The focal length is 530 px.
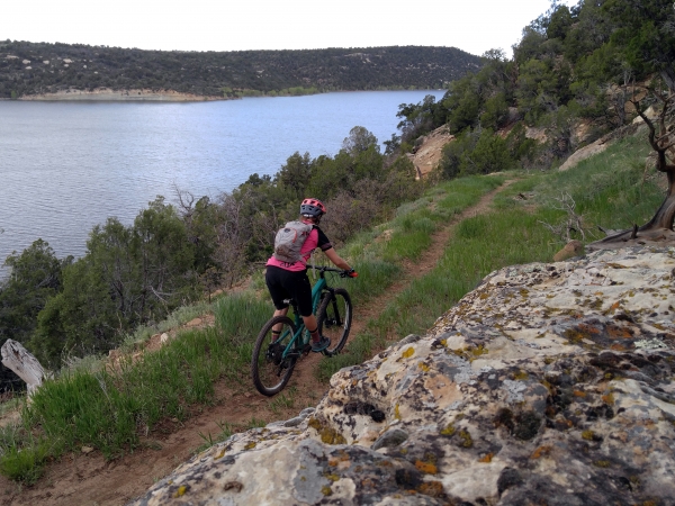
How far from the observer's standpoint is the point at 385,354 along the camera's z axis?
2414 millimetres

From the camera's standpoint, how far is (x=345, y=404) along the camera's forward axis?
84.9 inches

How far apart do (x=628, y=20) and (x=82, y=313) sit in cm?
2401

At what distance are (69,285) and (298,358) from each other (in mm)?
14377

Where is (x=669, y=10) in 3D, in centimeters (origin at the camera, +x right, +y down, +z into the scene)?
(1230, -899, 2012)

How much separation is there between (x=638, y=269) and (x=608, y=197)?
8.14 meters

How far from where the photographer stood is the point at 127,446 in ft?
13.3

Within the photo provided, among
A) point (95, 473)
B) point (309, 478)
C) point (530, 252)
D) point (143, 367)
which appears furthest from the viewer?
point (530, 252)

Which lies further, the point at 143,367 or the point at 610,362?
the point at 143,367

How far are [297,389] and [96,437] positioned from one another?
1881 millimetres

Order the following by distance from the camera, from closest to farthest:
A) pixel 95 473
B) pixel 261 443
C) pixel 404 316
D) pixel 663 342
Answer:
pixel 261 443
pixel 663 342
pixel 95 473
pixel 404 316

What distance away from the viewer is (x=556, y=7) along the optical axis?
6340 cm

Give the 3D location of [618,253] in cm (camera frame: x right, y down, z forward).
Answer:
(198, 0, 383)

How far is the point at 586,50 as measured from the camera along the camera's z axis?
137 feet

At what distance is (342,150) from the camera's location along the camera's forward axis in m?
30.7

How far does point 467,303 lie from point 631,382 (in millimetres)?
1925

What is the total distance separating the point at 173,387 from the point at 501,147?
28.1m

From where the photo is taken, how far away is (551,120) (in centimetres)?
3220

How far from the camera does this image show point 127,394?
4.40 meters

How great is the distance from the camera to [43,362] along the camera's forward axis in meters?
16.3

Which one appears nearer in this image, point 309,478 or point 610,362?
point 309,478

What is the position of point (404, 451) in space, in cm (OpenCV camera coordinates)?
(21, 63, 168)
